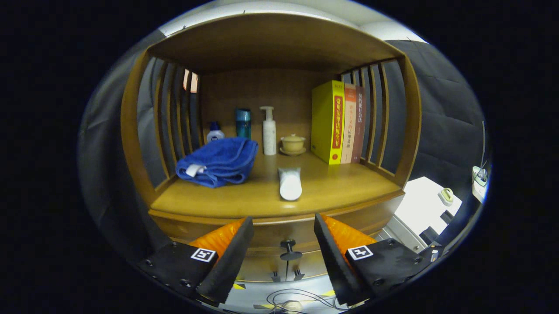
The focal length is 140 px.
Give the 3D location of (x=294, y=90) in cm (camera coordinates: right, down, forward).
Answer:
(3.9, -29.5, 45.2)

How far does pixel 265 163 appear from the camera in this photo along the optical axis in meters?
0.41

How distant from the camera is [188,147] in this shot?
15.23 inches

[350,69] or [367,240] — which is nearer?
[367,240]

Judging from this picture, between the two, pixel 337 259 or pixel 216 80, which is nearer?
pixel 337 259

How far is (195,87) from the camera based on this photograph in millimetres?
373

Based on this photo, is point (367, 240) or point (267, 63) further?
point (267, 63)

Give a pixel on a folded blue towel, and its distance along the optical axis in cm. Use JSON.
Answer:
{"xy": [218, 161], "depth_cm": 27.9}

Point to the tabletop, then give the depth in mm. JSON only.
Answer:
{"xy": [340, 187], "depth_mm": 278}

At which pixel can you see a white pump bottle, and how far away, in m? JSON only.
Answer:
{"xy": [269, 131], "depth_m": 0.467}

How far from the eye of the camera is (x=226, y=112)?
1.466 ft

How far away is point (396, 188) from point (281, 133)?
418mm

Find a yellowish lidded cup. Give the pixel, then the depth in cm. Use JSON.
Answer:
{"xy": [292, 143], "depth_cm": 45.9}

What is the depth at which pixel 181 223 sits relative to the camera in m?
0.17

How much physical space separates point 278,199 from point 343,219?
12.2 cm

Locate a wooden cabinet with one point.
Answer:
(131,131)

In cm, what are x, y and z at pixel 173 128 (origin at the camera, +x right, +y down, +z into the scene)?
(-29.0, -10.4, 28.4)

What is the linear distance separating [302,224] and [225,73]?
0.57 metres

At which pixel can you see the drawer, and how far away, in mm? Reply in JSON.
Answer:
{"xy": [279, 237], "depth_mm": 206}

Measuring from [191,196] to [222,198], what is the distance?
69mm

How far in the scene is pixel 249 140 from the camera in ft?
1.22

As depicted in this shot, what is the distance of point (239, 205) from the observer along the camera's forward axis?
0.736 feet

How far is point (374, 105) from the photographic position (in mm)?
313
